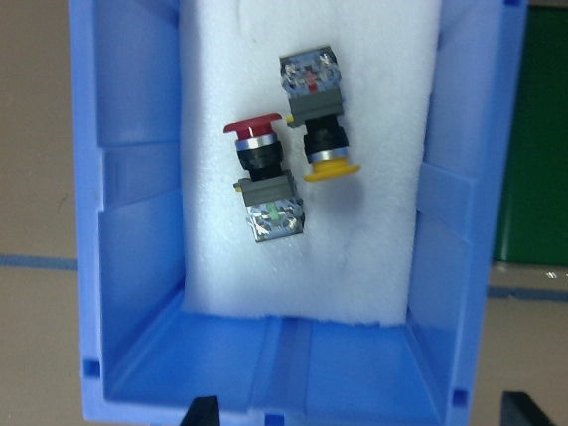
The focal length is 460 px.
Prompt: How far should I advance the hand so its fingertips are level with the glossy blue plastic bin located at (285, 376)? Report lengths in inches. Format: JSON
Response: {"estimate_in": 4.4}

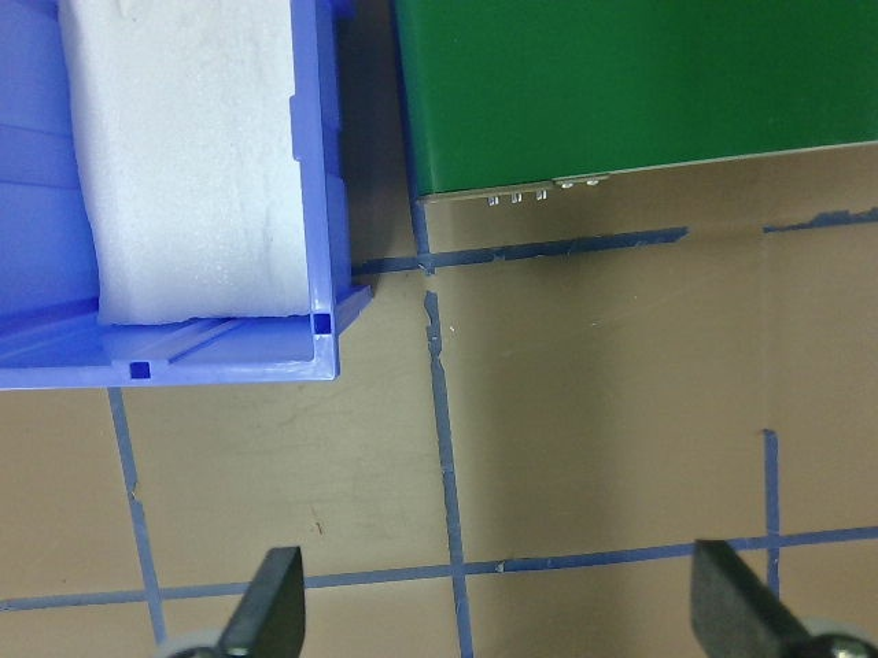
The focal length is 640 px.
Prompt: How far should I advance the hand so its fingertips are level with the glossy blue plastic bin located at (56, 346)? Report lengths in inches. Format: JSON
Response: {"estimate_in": 8.1}

